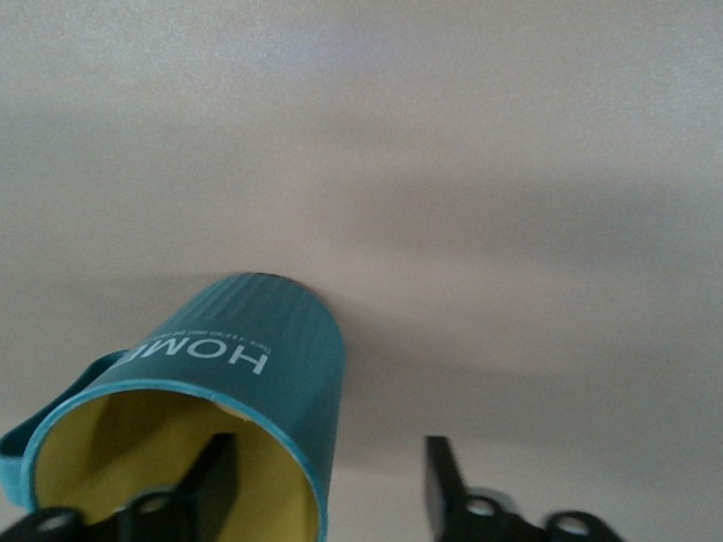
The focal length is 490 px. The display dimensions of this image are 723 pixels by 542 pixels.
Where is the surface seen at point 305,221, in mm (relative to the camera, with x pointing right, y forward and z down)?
(-23, 202, -20)

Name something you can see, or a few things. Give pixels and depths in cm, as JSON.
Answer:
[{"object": "cup", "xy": [249, 356], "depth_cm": 14.2}]

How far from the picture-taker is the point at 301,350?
165mm

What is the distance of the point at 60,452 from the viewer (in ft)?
0.45

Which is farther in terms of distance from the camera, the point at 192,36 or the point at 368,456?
the point at 368,456

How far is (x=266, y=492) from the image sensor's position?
187mm

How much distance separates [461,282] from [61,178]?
0.564 ft

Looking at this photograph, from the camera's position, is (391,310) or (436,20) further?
(391,310)

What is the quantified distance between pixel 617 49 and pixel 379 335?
143 millimetres

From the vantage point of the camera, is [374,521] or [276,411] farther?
[374,521]

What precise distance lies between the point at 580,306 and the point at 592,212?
40mm

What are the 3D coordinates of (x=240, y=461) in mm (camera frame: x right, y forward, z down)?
(-51, 204, 81)

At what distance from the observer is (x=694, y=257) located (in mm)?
198

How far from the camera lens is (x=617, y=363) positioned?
21.4cm

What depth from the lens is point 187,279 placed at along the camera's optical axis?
21.3 cm

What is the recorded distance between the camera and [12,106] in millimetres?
194

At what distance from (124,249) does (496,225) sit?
0.16 m

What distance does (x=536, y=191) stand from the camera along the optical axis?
0.634 feet
